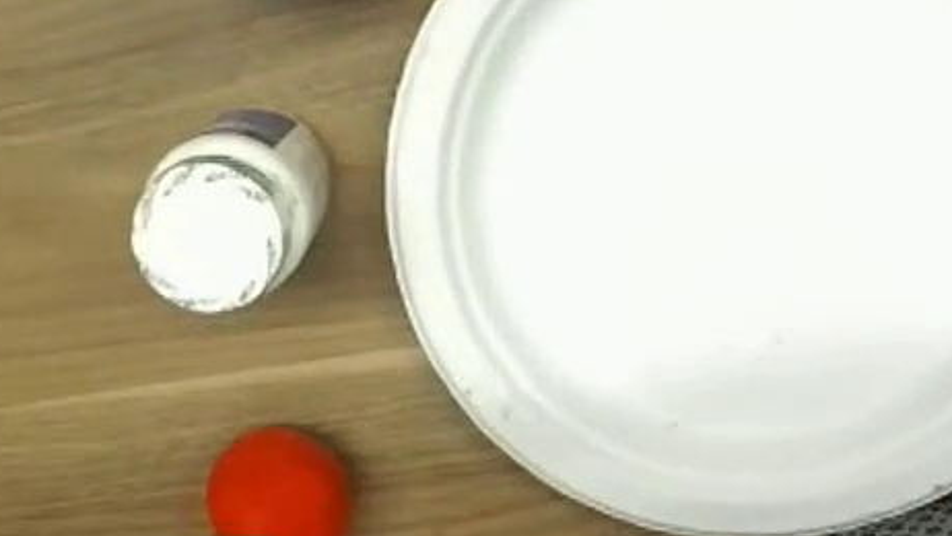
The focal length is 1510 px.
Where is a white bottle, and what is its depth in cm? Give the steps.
Position in the image: (227, 215)
Edges: (183, 142), (285, 279)
Size in the image = sqrt((285 - 183)^2 + (279 - 142)^2) = 171 px
Real size ≈ 4.6 cm
Distance from the camera = focal length * real size / size in the image = 1510 * 4.6 / 171 = 40.6 cm
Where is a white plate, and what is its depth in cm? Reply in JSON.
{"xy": [777, 126], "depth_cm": 44.6}
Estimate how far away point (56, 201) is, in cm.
47.4
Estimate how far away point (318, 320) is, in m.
0.48
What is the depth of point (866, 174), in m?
0.45
